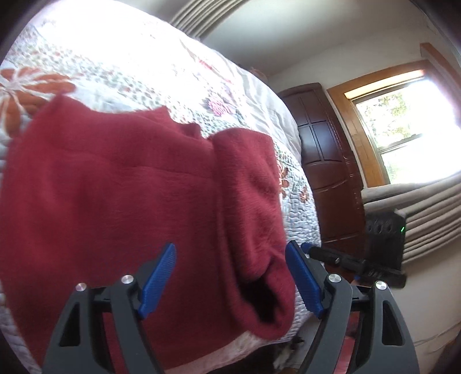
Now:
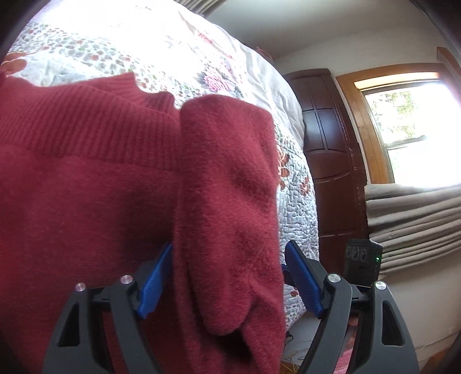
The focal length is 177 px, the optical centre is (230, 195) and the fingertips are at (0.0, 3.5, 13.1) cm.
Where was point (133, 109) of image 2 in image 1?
[180, 137]
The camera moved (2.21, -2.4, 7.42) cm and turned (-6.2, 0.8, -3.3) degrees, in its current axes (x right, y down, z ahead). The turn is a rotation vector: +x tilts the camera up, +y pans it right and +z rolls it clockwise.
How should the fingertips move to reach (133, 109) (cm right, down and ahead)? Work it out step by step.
Match in image 1: (180, 137)
Lens distortion: too large to triangulate
Depth by eye ≈ 12.7 cm
Right of the camera ≈ -8.6 cm
Down from the camera ≈ -7.7 cm
From the fingertips = (right, down, depth) - fingertips = (-8.6, -7.7, 12.7) - (0.0, 3.5, 13.1) = (-8.6, -11.2, -0.4) cm
Is that point where the fingertips would close? no
